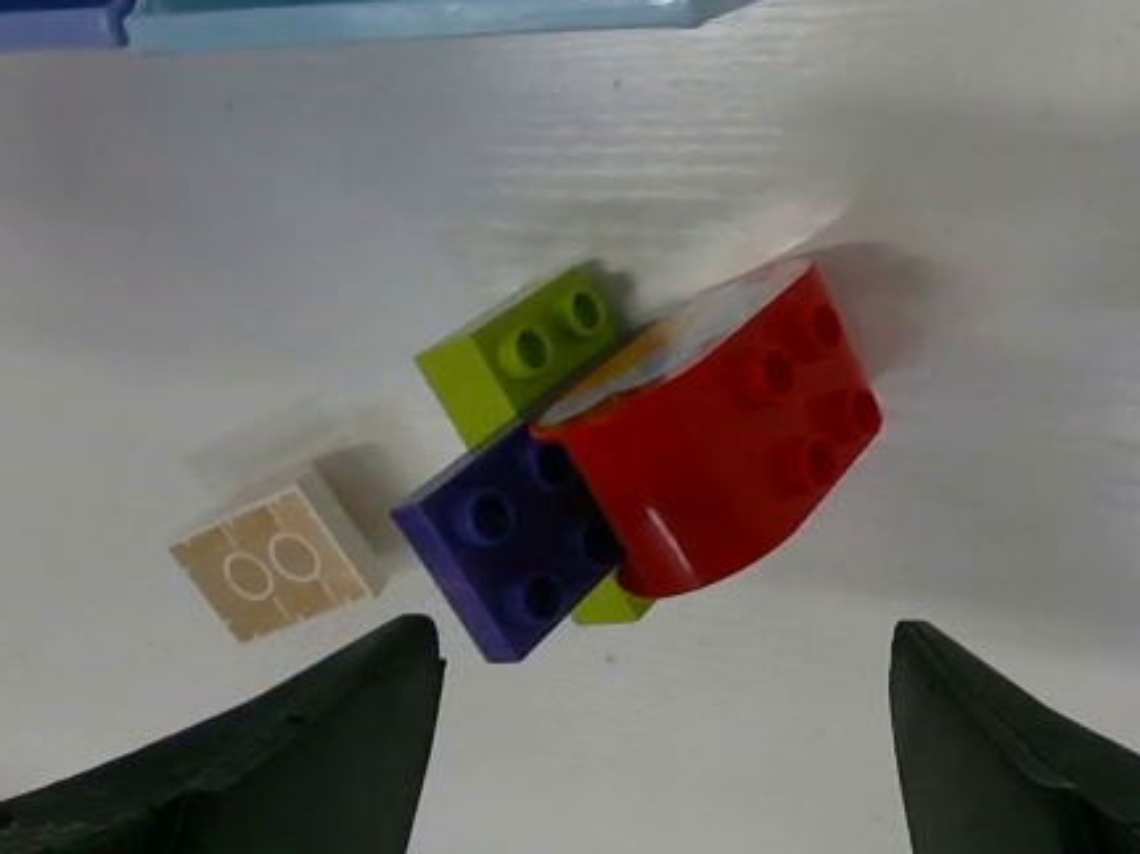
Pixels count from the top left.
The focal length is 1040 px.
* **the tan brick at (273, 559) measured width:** 3.1 cm.
